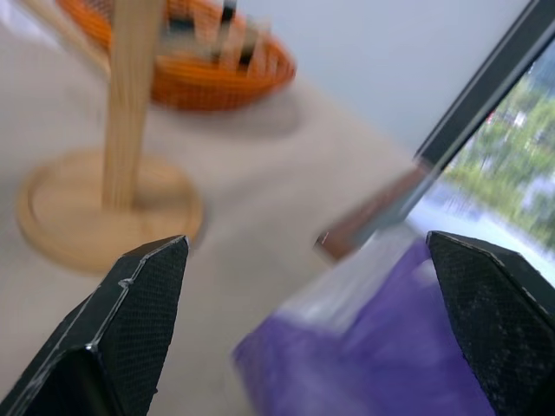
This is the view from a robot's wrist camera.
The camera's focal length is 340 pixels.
* **the spot at <348, 241> z distance from camera:** 28.9 cm
* **the wooden mug tree near <131, 104> distance from lens:** 18.8 cm
* **the spot at <355, 188> to the wooden mug tree near <131, 104> dist:** 24.4 cm
* **distance from camera to the spot at <257, 188>:** 30.2 cm
* **camera depth of the spot at <355, 188>:** 36.4 cm
* **the spot at <38, 256> distance from lens:** 18.8 cm
* **the spot at <319, 255> depth value:** 26.3 cm
* **the spot at <462, 295> distance from viewpoint:** 8.4 cm
